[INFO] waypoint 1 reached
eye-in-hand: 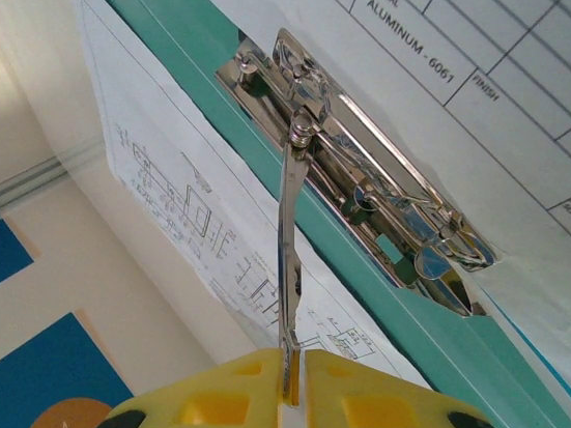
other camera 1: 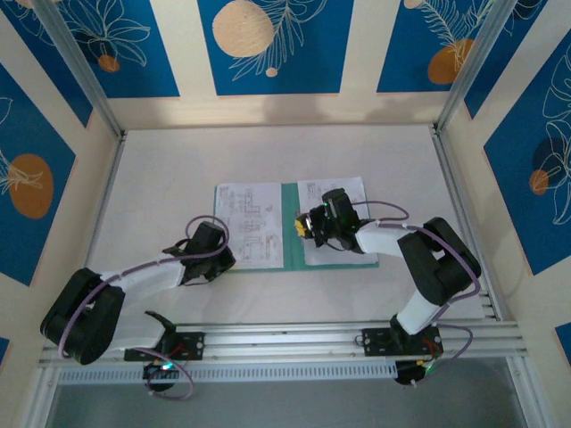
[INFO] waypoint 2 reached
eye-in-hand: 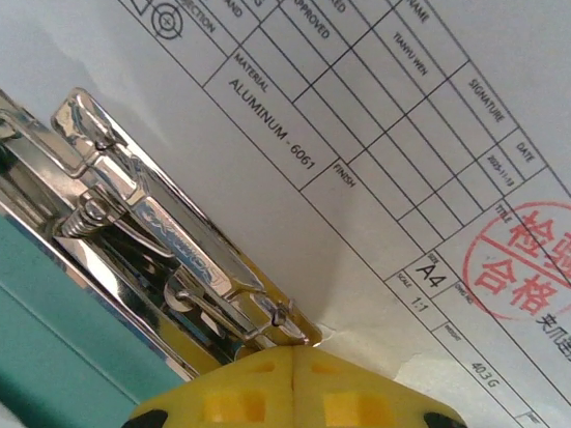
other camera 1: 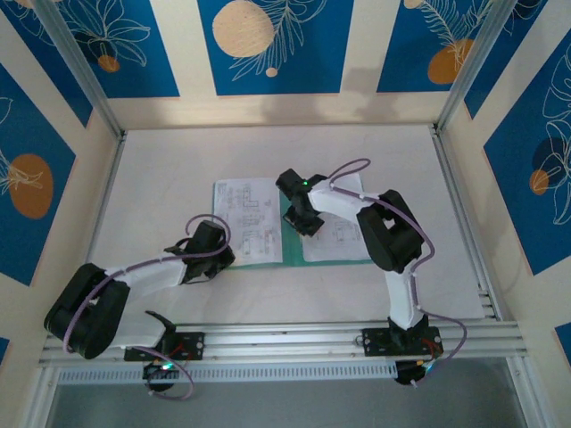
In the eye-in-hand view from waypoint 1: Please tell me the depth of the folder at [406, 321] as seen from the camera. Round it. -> The folder at [406, 321] sits about 14 cm away.
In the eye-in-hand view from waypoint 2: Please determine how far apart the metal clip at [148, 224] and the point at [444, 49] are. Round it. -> Best guess: 6 cm.
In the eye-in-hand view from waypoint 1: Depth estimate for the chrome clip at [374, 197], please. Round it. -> The chrome clip at [374, 197] sits about 11 cm away.
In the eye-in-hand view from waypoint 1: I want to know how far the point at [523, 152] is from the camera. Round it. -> I'd say 7 cm.
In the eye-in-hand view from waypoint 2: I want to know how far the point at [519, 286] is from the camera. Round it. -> 8 cm.
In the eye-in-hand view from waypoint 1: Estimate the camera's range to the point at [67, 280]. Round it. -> Close to 69 cm.
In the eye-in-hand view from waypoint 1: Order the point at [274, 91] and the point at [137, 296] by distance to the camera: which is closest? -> Pretty sure it's the point at [274, 91].
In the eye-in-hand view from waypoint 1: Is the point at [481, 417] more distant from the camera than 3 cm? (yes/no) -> Yes.
